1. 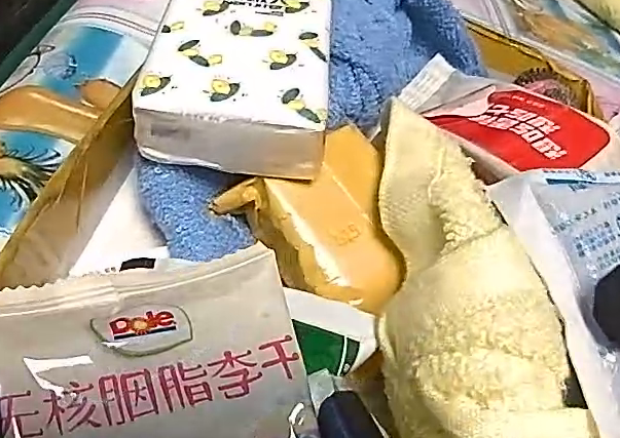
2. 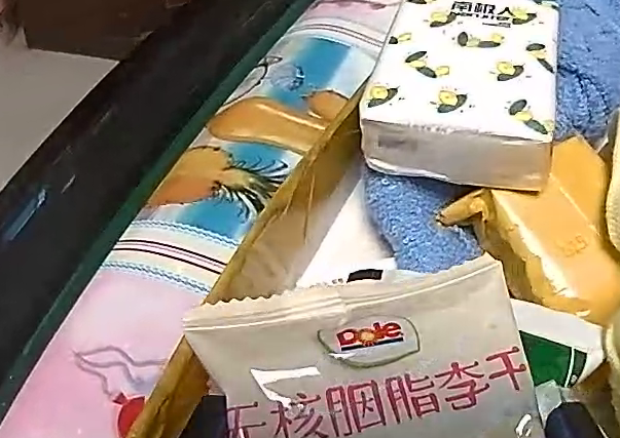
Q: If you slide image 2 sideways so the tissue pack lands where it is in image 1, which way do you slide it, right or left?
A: Left
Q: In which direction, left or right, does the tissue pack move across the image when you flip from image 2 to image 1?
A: Left
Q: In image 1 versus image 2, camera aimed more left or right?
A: Right
